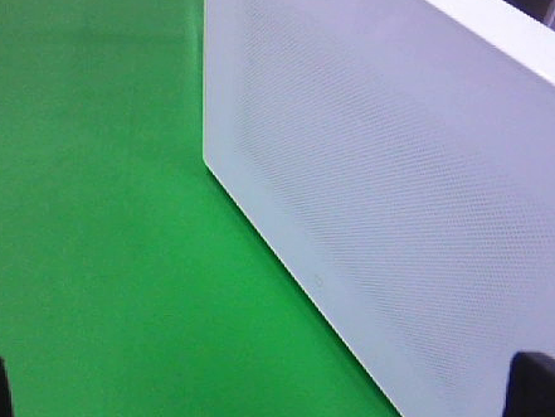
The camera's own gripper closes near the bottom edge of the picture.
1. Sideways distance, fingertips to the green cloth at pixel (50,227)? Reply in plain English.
The horizontal offset in the image from the tool tip to the green cloth at pixel (50,227) is 16.4 cm to the left.
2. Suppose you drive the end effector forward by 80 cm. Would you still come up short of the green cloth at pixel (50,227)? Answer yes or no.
no
